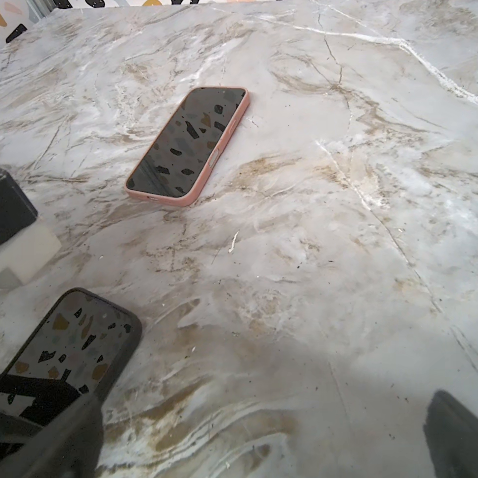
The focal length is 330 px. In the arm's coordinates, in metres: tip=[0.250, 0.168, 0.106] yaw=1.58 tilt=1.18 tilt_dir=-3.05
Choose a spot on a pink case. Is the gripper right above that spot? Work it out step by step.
Pink case: at (187, 146)
Going straight down, the gripper lands at: (300, 457)
Error right in the image ≈ -0.086 m
Error up in the image ≈ 0.231 m
Image right, in the arm's axes = (cos(yaw), sin(yaw)) = (cos(1.58), sin(1.58)) = (-0.009, 1.000)
Image up, in the arm's axes = (-sin(yaw), cos(yaw)) = (-1.000, -0.009)
Move = error right * image right + error up * image up = -0.086 * (-0.009, 1.000) + 0.231 * (-1.000, -0.009) = (-0.230, -0.088) m
New position = tip + move = (0.250, 0.168) + (-0.230, -0.088) = (0.020, 0.080) m
Distance to move = sqrt((-0.230)^2 + (-0.088)^2) = 0.246 m
Lined up (within 0.02 m)? 0.246 >= 0.02, so no
